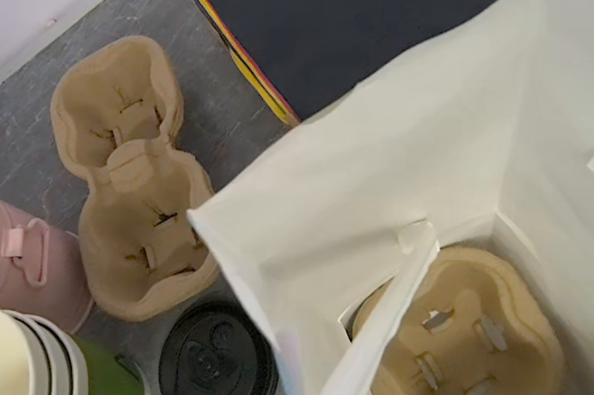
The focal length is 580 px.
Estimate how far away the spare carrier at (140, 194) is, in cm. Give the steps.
True size: about 21.3 cm
Edge pixels: (107, 45), (167, 311)
Apparent size = sqrt((167 - 107)^2 + (311 - 45)^2) = 273 px
Distance = focal length * true size / apparent size = 580 * 21.3 / 273 = 45.3 cm
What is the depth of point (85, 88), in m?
0.477
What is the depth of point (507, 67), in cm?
17.5
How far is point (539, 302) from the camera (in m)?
0.330
